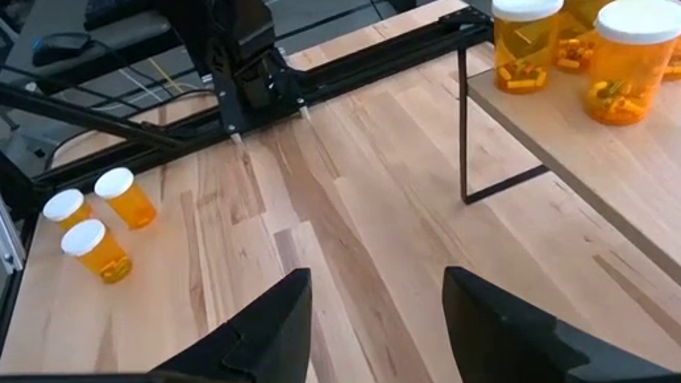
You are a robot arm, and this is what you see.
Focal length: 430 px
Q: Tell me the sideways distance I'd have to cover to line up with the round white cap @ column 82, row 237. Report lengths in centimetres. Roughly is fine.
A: 29 centimetres left
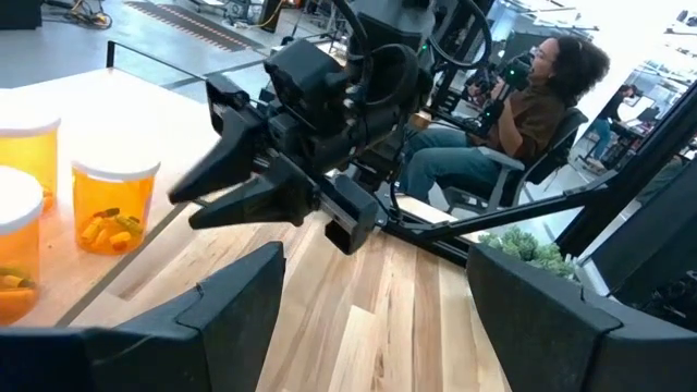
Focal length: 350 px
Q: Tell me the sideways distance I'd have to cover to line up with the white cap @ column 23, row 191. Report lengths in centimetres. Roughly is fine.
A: 16 centimetres left
